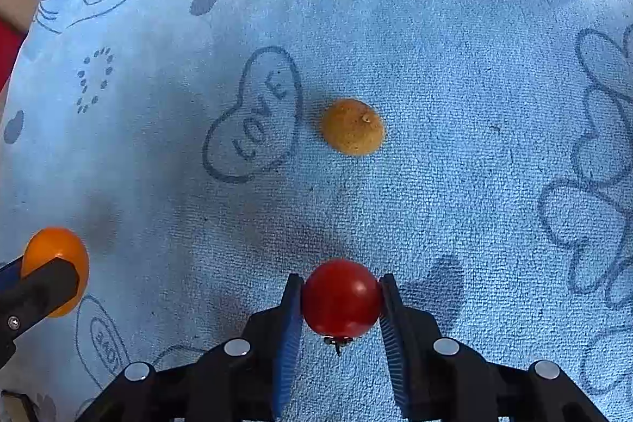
(1) relative to the small red tomato at x=340, y=295, is the small brown fruit at x=352, y=128 down or up in the photo
Solution: Up
(2) if the fingers only open to 52 mm, is the small brown fruit at x=352, y=128 narrow enough for them? (Y/N)
Solution: Y
